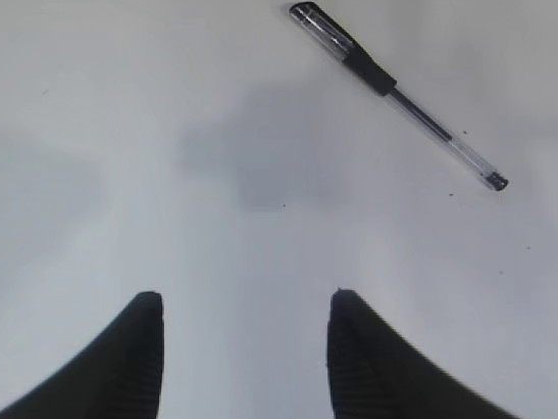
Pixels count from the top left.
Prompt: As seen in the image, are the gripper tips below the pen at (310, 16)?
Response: yes

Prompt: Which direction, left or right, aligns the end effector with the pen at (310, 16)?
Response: right

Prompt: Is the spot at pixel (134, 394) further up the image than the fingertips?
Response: no

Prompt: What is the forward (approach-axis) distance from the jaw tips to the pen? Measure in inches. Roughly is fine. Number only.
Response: 7

